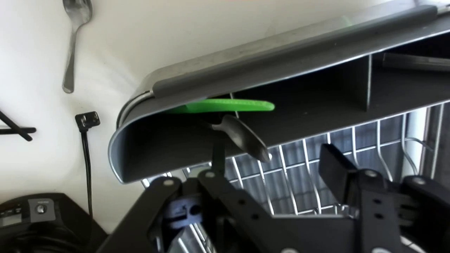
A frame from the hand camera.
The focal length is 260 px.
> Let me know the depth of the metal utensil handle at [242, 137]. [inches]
It's roughly 7.1 inches from the lens.
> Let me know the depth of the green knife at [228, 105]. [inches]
It's roughly 7.0 inches from the lens.
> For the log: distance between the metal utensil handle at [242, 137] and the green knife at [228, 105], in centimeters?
Just about 2.4 centimeters.
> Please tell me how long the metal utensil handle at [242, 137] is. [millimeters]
My estimate is 43 millimeters.
